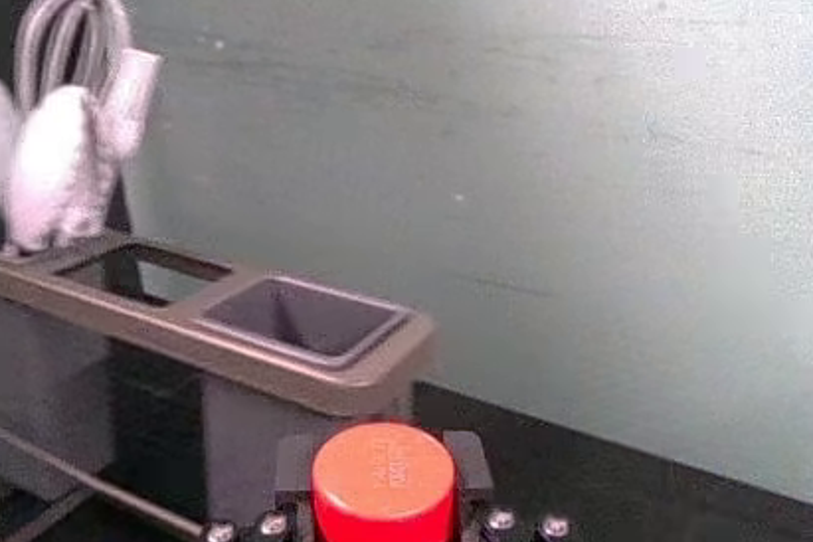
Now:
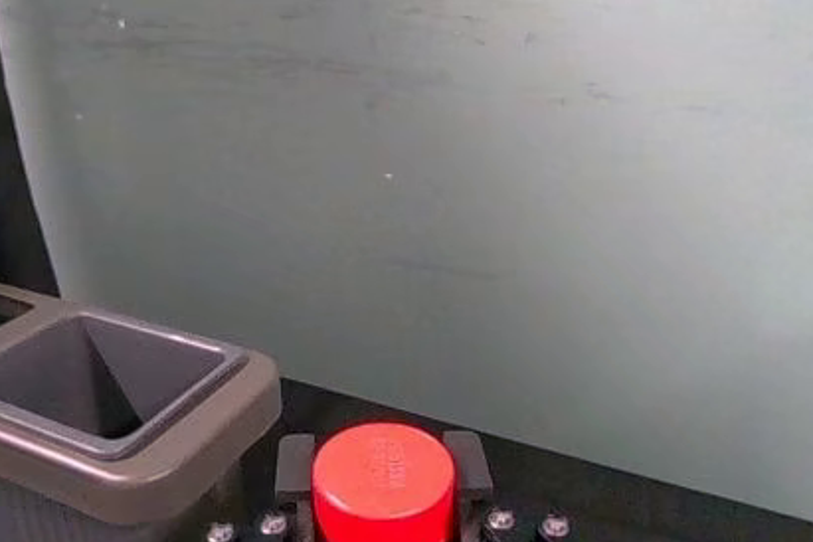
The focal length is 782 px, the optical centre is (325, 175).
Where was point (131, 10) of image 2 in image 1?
[230, 33]
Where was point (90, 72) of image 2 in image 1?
[185, 87]
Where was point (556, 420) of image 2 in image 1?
[603, 435]
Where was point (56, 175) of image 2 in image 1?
[144, 179]
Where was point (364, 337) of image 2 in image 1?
hidden
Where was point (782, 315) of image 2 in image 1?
out of view
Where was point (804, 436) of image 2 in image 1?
out of view
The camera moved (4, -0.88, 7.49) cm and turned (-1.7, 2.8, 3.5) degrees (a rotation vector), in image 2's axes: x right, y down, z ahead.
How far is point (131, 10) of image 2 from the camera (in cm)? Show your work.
Same point in image 1: (230, 33)
Lens distortion: small
With the camera's turn undone = (230, 33) rotated by (1.7, -2.8, -3.5) degrees = (181, 15)
Parallax in x = 181 - 131 = 50 px
Pixels from centre = 181 - 325 = -144 px
Depth = (focal length × move right - pixels from centre × move ahead) / parallax = (782 × 4 - (-144) × 7.49) / 50 = (3128 - (-1078.56)) / 50 = 4206.56 / 50 = 84.1 cm
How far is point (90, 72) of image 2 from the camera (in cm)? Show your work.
Same point in image 1: (185, 87)
Lens distortion: small
With the camera's turn undone = (185, 87) rotated by (1.7, -2.8, -3.5) degrees = (139, 72)
Parallax in x = 139 - 90 = 49 px
Pixels from centre = 139 - 325 = -186 px
Depth = (focal length × move right - pixels from centre × move ahead) / parallax = (782 × 4 - (-186) × 7.49) / 49 = (3128 - (-1393.14)) / 49 = 4521.14 / 49 = 92.3 cm
